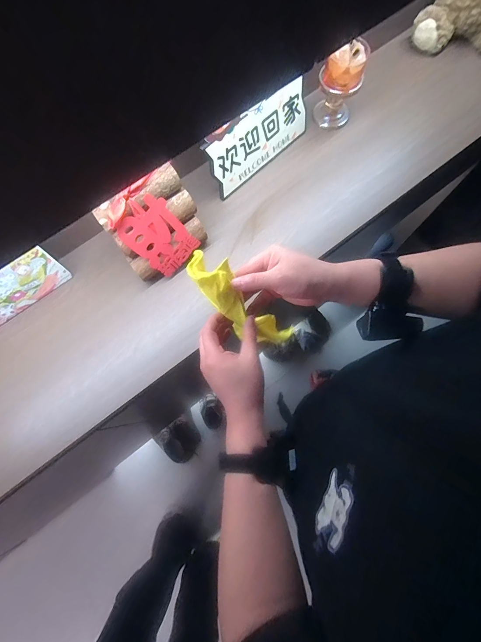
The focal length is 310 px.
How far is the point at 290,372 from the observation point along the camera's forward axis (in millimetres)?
1426

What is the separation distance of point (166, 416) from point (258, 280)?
1.113m

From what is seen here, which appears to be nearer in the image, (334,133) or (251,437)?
(251,437)

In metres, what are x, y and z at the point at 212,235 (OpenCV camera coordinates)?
(-0.055, -0.167, 0.608)

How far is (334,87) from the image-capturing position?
589mm

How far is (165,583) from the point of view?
1.043 metres

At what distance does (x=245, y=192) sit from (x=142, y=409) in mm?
979

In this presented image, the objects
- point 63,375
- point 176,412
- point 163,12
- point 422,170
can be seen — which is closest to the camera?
point 163,12

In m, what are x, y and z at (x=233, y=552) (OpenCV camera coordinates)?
(-0.007, 0.236, 0.316)

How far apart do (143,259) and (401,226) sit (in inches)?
48.37

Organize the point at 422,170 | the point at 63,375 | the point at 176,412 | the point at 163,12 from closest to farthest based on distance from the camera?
the point at 163,12
the point at 63,375
the point at 422,170
the point at 176,412

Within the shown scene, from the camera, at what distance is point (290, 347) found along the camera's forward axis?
4.554ft

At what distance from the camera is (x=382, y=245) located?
1.269m

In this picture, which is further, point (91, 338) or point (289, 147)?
point (289, 147)

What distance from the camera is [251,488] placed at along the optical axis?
341 millimetres

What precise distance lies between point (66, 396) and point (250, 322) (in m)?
0.374

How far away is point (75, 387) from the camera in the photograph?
1.804 feet

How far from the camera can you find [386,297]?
37.1cm

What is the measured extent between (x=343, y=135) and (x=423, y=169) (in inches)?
7.06

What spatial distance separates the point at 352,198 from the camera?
64.2 centimetres

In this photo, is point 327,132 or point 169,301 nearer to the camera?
point 169,301

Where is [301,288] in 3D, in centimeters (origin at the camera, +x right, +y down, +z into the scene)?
(7.1, -3.7, 36.0)

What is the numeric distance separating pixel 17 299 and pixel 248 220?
1.492 feet
